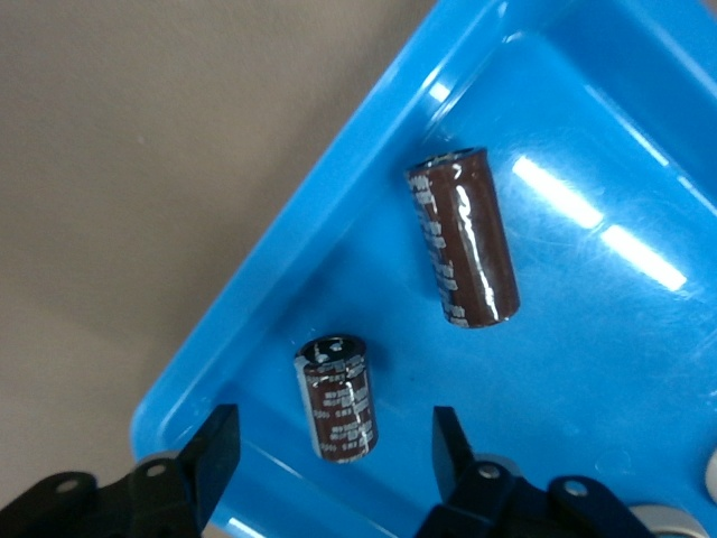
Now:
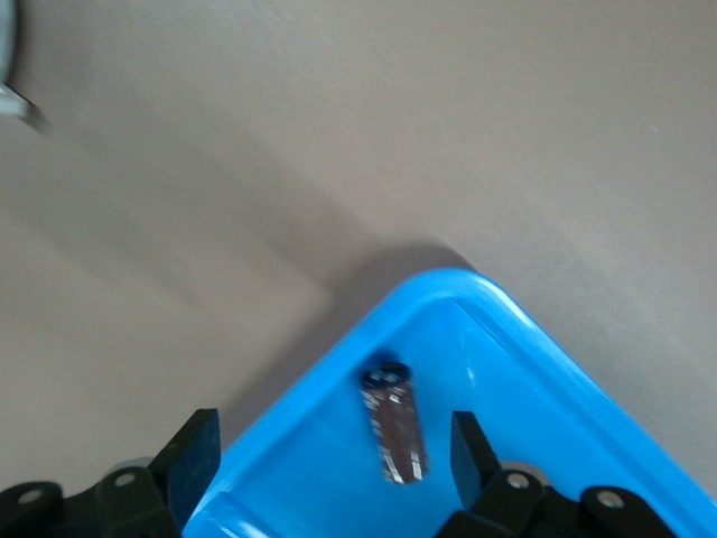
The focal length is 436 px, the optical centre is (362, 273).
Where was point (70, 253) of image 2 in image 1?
out of view
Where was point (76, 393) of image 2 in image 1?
[11, 257]
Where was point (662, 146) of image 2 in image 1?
out of view
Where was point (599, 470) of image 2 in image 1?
out of view
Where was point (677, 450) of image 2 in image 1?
out of view
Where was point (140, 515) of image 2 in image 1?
on the gripper
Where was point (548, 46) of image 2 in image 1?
out of view
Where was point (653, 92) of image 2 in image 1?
out of view
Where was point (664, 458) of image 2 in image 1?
out of view
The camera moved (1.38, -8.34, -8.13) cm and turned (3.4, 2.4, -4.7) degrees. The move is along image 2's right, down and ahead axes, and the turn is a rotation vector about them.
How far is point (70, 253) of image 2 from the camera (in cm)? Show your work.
In image 1: out of view, so can't triangulate
Estimated depth: about 24.1 cm
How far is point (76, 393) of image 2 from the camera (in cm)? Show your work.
In image 1: (11, 257)
Lens distortion: small
Corrected for the turn = (11, 257) rotated by (-3.4, -2.4, 4.7) degrees = (-18, 252)
Shift in y = 252 - 393 = -141 px
Pixels from centre = 252 - 273 = -21 px
Depth = (focal length * move down - pixels from centre * move ahead) / shift = (436 * (-8.34) - (-21) * (-8.13)) / (-141) = (-3636.24 - 170.73) / (-141) = -3806.97 / (-141) = 27.0 cm
